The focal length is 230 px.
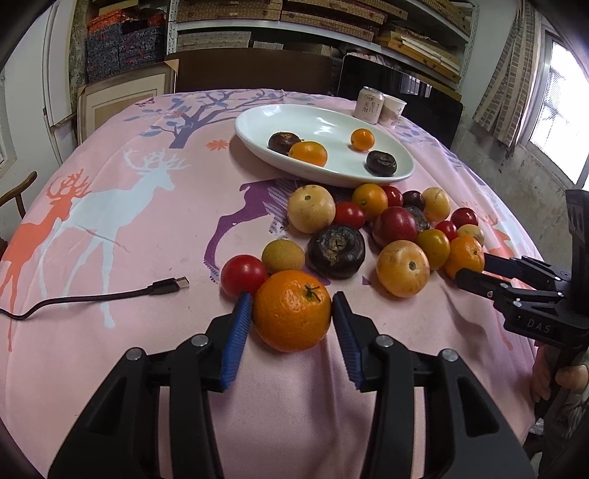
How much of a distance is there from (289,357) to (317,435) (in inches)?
2.02

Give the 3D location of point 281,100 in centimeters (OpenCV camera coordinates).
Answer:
(-2.6, -35.8, 48.8)

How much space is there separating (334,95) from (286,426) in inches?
53.77

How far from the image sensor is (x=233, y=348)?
7.8cm

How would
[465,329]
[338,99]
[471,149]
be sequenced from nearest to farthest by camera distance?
[465,329] < [338,99] < [471,149]

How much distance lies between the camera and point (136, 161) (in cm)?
22.7

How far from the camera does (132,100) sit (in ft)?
2.574

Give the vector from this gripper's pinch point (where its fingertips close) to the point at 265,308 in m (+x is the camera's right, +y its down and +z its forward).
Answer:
(-0.012, -0.003, -0.023)

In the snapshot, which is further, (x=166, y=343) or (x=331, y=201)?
(x=331, y=201)

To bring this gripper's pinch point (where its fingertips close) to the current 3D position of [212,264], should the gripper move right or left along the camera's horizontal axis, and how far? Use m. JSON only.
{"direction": "left", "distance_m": 0.057}

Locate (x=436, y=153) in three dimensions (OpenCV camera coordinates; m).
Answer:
(0.334, -0.207, 0.415)

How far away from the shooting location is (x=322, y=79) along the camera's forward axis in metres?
1.003

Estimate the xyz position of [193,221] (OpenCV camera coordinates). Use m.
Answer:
(-0.084, -0.018, 0.182)

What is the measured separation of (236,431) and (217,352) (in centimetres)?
6.1

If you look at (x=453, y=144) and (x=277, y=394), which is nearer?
(x=277, y=394)

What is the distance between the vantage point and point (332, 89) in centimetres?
104.3

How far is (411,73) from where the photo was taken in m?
0.995

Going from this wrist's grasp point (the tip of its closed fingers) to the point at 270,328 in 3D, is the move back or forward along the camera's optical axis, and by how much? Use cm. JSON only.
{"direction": "back", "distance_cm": 2.4}

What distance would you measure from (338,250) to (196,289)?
104mm

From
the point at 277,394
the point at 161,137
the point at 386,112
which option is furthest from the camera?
the point at 386,112

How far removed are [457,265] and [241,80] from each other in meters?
1.219

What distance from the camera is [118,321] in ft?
0.356

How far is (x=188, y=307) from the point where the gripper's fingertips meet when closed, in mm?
66

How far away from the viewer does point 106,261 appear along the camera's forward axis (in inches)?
5.29

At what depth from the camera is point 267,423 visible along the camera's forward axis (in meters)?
0.092

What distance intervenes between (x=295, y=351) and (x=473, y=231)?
221mm

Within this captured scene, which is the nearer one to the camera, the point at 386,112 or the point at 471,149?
the point at 386,112
